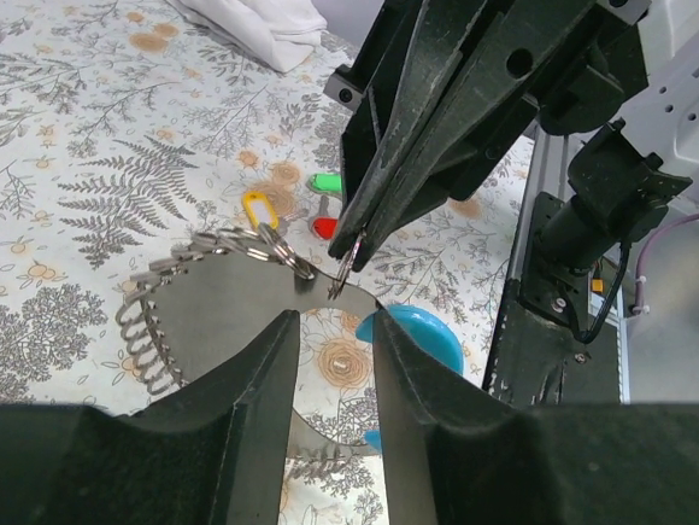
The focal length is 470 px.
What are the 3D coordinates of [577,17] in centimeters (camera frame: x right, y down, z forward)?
(6.8, -7.3, 13.8)

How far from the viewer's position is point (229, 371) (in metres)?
0.095

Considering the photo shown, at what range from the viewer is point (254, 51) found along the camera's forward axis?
56.2 cm

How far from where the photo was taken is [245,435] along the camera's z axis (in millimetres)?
68

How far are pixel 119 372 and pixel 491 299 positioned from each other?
12.48 inches

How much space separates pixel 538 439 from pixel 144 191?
0.406m

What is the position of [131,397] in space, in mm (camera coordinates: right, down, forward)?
(-133, 83, 284)

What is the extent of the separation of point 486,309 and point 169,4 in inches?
21.27

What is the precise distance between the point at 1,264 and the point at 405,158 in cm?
30.3

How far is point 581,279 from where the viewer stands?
488 mm

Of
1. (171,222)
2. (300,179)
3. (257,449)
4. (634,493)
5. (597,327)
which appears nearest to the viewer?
(634,493)

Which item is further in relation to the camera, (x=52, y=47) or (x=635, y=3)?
(x=52, y=47)

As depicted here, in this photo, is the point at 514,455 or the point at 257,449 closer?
the point at 514,455

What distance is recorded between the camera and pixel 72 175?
1.226 feet

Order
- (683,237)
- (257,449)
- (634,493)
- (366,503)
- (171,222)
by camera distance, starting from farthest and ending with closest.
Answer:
1. (683,237)
2. (171,222)
3. (366,503)
4. (257,449)
5. (634,493)

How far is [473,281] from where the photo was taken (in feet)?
1.468

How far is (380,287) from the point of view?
1.326ft

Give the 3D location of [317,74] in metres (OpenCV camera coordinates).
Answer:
(-0.041, -0.242, 0.600)

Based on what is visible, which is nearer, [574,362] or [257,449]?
[257,449]

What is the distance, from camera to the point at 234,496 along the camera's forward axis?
6.3cm

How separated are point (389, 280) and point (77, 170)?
0.906 ft

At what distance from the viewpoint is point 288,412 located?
0.396 ft
